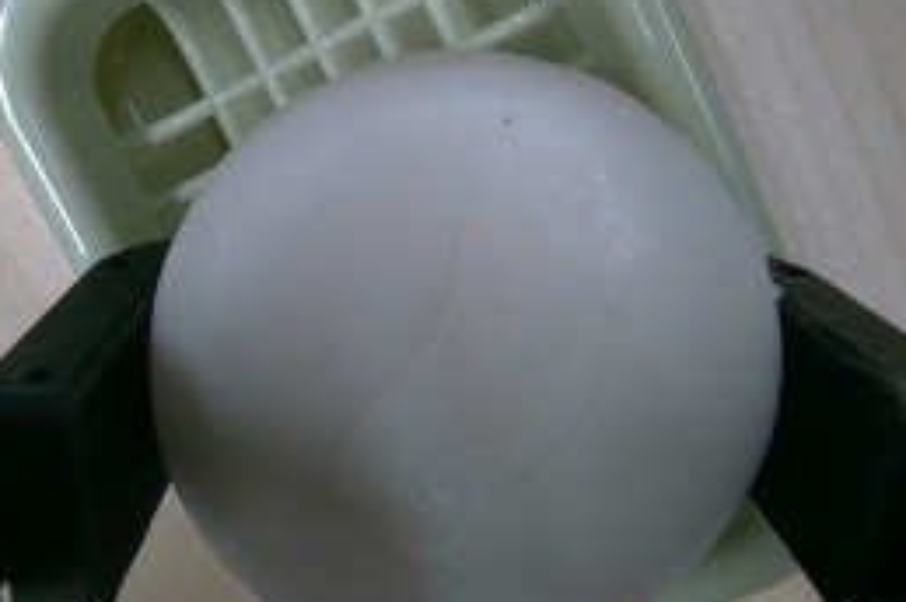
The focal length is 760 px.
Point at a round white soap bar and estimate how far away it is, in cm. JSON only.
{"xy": [466, 327], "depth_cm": 6.6}
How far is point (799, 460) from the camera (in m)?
0.077
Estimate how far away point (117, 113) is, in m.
0.111
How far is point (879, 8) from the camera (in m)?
0.118
